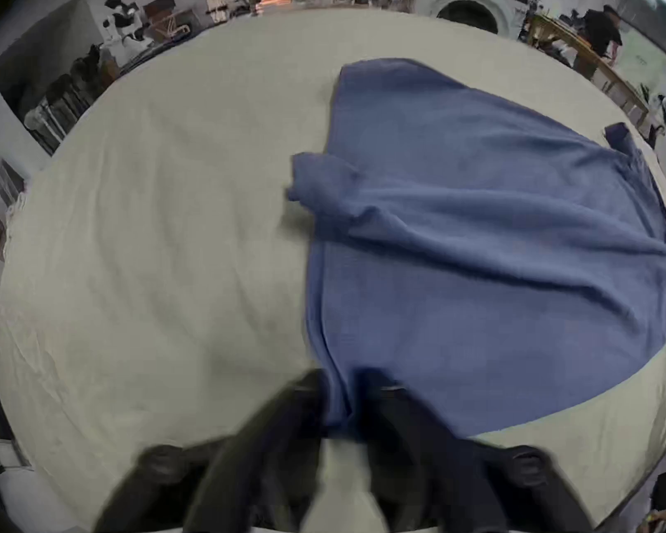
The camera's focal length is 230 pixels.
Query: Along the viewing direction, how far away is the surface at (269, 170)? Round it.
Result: approximately 16cm
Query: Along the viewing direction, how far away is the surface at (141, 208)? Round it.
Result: approximately 15cm
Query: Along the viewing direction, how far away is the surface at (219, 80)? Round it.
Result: approximately 22cm
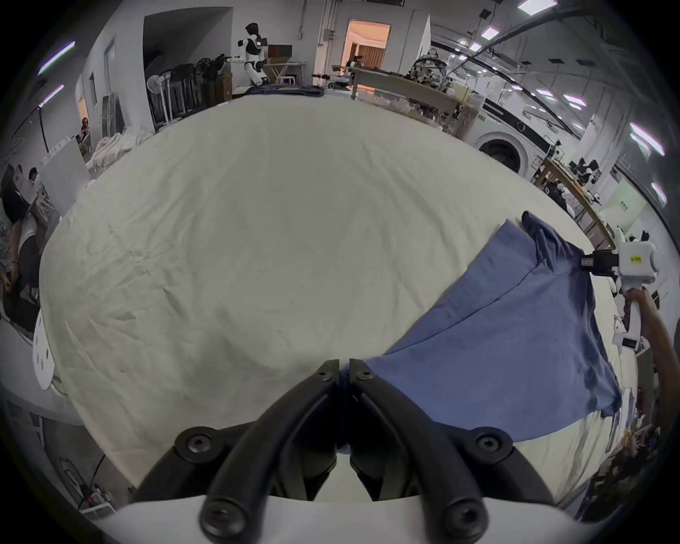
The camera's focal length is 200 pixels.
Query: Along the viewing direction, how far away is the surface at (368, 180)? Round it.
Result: approximately 26cm
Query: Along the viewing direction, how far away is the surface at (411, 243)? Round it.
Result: approximately 21cm
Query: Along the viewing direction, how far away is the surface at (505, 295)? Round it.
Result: approximately 19cm
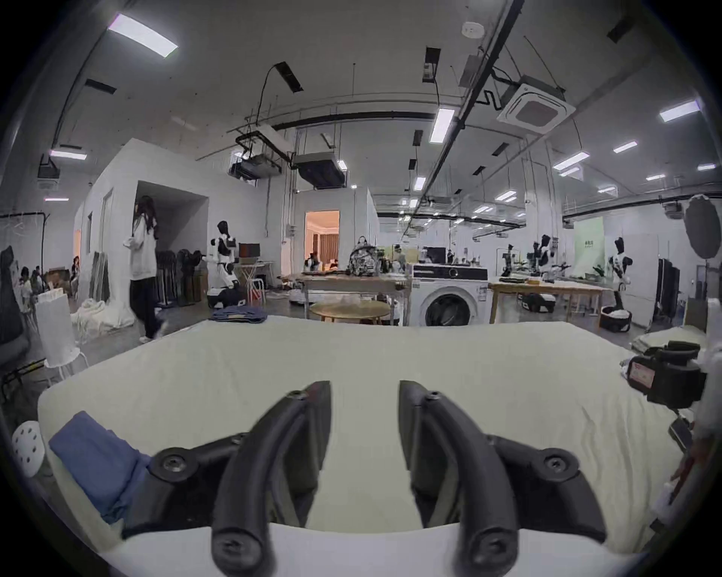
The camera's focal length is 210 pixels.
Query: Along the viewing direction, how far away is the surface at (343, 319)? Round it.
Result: approximately 167cm
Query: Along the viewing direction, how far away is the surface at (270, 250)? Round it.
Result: approximately 586cm
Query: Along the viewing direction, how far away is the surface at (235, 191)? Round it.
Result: approximately 469cm
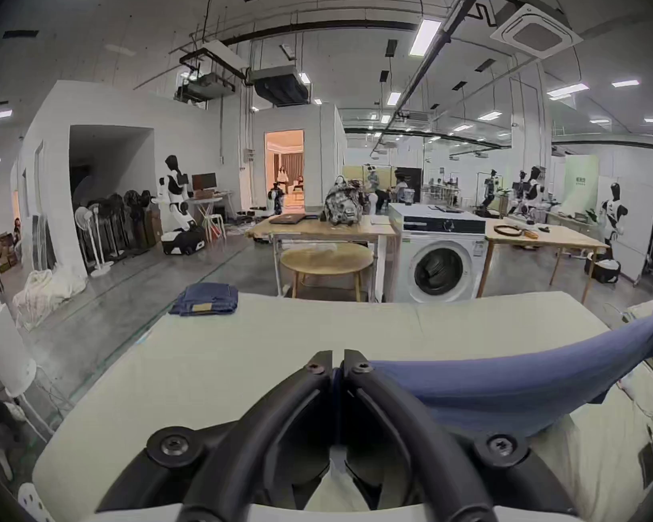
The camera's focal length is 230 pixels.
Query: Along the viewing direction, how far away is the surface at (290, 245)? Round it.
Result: approximately 203cm
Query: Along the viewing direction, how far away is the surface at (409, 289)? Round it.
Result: approximately 145cm
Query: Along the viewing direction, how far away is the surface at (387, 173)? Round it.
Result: approximately 667cm
